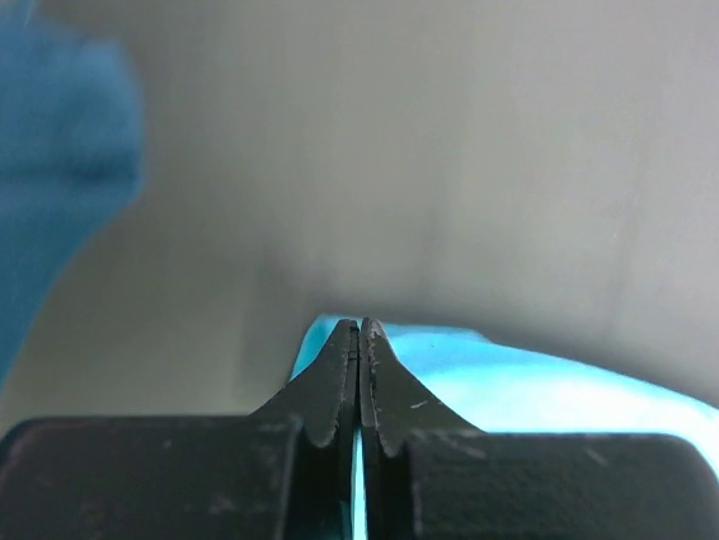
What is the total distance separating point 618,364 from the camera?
255mm

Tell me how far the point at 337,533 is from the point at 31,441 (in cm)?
4.5

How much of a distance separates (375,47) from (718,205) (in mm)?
225

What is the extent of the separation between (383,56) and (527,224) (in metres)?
0.095

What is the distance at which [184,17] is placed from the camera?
0.151 metres

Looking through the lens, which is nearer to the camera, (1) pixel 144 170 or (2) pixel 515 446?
(2) pixel 515 446

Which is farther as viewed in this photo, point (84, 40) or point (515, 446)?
point (84, 40)

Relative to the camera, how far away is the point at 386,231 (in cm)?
18.9

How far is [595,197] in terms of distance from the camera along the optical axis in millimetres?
235

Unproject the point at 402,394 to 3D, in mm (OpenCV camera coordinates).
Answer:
(8, 22, 89)

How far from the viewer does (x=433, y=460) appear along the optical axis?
33 millimetres

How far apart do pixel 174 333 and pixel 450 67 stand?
14.2cm

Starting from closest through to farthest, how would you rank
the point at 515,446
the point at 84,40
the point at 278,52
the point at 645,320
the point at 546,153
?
the point at 515,446, the point at 84,40, the point at 278,52, the point at 546,153, the point at 645,320

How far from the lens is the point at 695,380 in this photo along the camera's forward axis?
0.286 metres

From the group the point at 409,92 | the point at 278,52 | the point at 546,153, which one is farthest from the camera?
the point at 546,153

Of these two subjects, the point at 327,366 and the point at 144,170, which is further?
the point at 144,170

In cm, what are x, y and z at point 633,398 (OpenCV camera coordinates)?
(13.4, 6.3, 24.2)

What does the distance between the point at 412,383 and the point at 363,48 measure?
0.427 feet

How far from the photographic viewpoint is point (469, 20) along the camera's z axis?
19.5 cm

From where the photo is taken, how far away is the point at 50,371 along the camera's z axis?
0.144m

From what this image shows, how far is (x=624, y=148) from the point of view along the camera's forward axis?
241 millimetres

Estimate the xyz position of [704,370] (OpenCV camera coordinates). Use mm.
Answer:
(202, 59, 289)

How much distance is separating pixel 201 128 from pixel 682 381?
0.939 feet
